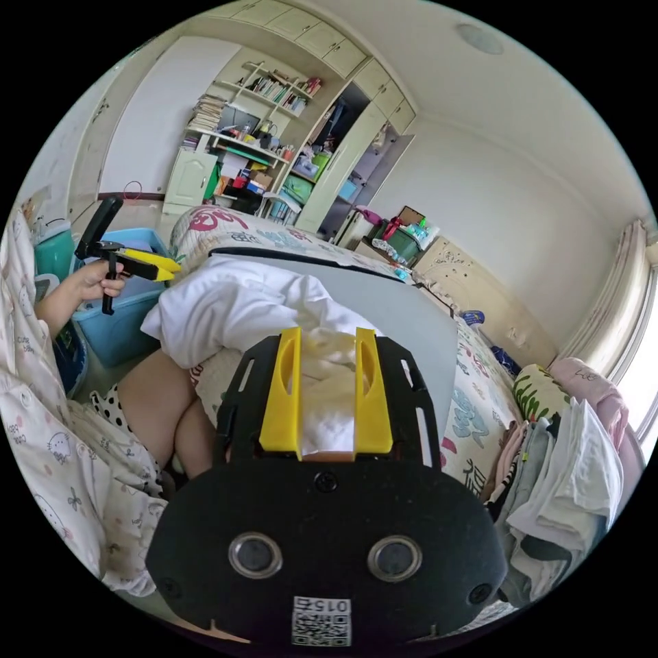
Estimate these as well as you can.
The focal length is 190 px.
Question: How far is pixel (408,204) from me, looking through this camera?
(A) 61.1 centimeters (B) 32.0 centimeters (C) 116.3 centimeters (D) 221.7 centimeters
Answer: D

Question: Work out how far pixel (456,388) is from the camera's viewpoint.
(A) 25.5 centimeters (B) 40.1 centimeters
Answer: B

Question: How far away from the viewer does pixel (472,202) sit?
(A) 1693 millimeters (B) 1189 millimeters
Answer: A

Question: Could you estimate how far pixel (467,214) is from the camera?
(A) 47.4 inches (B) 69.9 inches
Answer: B

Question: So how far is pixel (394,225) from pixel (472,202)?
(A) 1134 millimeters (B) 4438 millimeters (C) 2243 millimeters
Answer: A

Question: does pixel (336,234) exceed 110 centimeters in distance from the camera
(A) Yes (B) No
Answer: A

